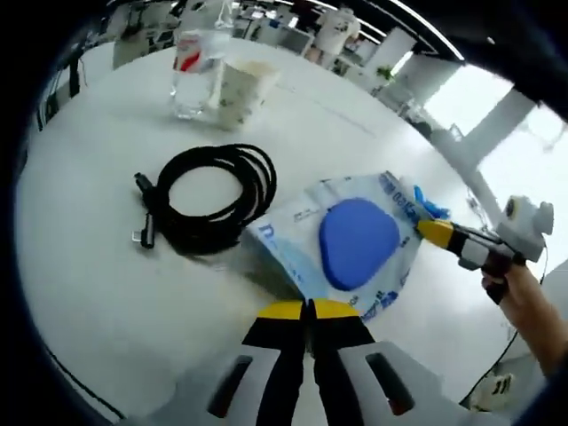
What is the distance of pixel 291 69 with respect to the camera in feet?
1.50

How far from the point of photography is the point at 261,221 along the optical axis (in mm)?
139

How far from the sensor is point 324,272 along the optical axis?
13.7cm

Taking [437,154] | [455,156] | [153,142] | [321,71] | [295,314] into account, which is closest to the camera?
[295,314]

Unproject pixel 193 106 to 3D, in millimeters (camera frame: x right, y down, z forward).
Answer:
(-134, -137, 173)

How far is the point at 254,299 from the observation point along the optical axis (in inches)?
4.86

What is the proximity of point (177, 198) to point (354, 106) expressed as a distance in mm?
528

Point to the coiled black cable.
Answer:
(205,198)

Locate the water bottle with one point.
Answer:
[197,67]

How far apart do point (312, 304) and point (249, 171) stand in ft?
0.42

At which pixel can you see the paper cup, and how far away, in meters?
(241, 90), 0.150 meters

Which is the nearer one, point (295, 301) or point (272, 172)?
point (295, 301)

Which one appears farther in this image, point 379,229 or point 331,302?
point 379,229

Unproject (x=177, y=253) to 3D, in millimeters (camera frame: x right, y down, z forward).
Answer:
(-91, 25, 114)

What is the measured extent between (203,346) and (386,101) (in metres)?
3.41

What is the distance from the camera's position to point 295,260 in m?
0.13

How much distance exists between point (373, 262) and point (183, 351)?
0.16 m

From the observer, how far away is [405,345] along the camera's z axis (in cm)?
14.8

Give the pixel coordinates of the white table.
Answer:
(80,266)

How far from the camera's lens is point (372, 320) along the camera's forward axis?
0.492 ft

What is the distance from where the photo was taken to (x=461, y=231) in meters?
0.15
